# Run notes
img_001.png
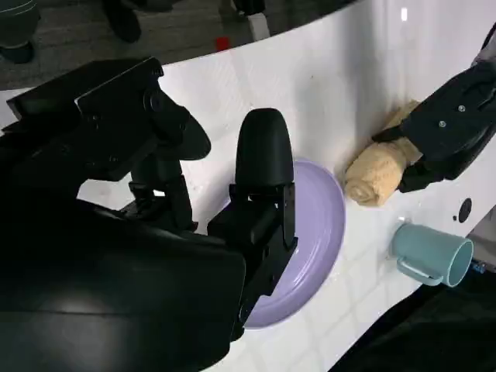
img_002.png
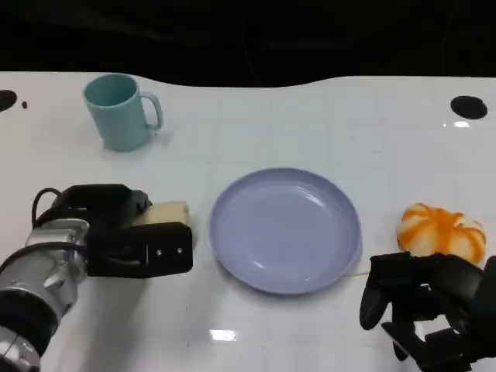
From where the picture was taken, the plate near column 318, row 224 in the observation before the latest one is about 413 mm away.
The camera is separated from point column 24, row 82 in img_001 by 807 mm.
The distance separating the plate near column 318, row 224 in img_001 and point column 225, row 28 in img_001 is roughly 882 mm.
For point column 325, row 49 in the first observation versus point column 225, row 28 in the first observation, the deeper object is point column 225, row 28 in the first observation.
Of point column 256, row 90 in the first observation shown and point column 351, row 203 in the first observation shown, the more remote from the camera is point column 351, row 203 in the first observation shown.
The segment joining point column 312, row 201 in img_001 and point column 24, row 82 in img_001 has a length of 853 mm.
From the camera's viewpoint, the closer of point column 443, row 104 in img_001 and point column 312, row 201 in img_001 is point column 443, row 104 in img_001.
